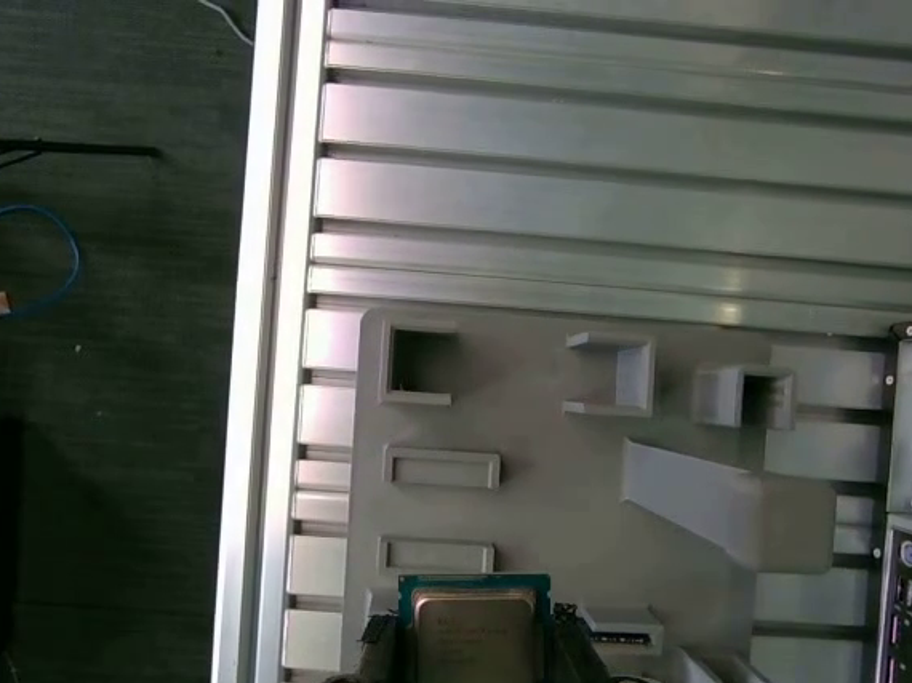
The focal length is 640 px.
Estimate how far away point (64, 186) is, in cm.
116.2
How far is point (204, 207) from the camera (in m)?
1.166
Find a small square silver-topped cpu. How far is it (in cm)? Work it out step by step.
Position in the image: (477, 648)
Opposite edges: (415, 653), (540, 653)
Size in the image = 540 - 415 = 125 px
Physical size ≈ 3.0 cm
Distance from the camera = focal length · physical size / size in the image = 640 · 3.0 / 125 = 15.4 cm
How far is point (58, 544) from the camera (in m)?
1.154
